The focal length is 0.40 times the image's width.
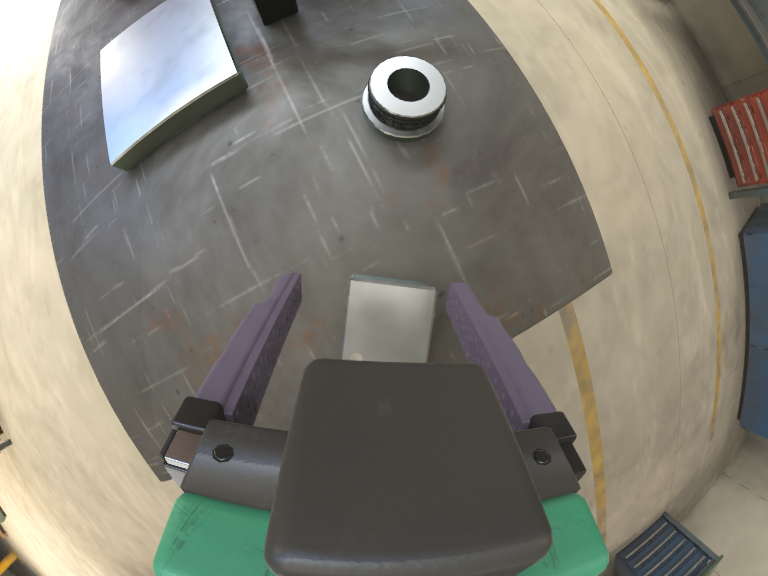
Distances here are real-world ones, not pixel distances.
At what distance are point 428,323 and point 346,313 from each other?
0.055m

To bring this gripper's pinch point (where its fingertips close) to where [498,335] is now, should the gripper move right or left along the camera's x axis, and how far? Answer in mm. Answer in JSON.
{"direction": "right", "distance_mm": 51}

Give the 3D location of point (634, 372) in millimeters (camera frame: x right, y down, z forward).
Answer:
(1296, 437, 1188)

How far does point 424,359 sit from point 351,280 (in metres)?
0.073

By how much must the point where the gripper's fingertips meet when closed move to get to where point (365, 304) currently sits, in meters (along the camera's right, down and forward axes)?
(-0.007, 0.009, 0.032)

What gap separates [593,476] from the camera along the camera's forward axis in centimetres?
123.2

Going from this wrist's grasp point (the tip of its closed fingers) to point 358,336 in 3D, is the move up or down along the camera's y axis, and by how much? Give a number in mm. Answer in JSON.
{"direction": "down", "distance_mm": 30}

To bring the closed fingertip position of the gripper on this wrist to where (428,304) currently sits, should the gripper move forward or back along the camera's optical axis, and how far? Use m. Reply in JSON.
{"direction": "forward", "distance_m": 0.035}

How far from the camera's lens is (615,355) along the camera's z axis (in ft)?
3.824

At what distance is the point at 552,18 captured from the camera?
100.7 centimetres

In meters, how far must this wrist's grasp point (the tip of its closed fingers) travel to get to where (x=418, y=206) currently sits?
0.119

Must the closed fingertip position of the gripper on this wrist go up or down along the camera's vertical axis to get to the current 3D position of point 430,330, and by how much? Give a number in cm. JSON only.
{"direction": "down", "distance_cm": 2.7}

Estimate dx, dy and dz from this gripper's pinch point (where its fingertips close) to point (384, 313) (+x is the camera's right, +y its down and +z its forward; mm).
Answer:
(5, 15, 33)

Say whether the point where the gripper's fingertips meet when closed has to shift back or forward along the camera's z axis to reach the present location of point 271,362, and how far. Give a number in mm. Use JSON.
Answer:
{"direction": "back", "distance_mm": 60}

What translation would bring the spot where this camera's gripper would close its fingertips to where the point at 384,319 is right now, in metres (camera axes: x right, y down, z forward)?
(0.005, 0.019, 0.033)

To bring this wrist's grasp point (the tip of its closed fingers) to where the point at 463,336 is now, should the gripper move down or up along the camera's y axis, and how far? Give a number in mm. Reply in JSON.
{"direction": "down", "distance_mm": 20}

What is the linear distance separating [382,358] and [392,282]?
5.1 cm

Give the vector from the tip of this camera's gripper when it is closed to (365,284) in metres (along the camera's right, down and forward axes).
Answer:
(-0.007, -0.004, 0.031)

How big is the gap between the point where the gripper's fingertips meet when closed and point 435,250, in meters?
0.110

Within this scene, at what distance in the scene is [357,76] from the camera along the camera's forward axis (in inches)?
9.55
